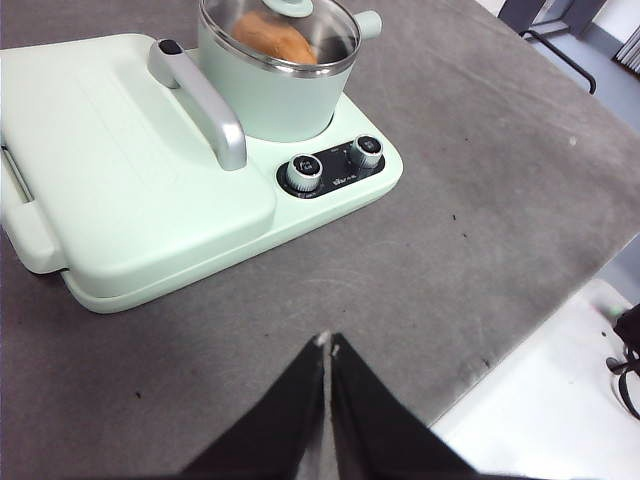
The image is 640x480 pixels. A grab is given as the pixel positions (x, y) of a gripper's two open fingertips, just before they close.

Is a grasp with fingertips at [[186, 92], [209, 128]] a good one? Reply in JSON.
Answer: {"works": false, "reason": "too_narrow"}

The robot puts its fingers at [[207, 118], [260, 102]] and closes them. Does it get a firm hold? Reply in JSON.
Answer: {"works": false, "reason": "finger_hits_object"}

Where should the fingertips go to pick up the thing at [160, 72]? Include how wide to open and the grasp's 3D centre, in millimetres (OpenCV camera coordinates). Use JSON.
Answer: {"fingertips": [[170, 133], [232, 103]], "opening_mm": 69, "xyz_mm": [-108, -106, 394]}

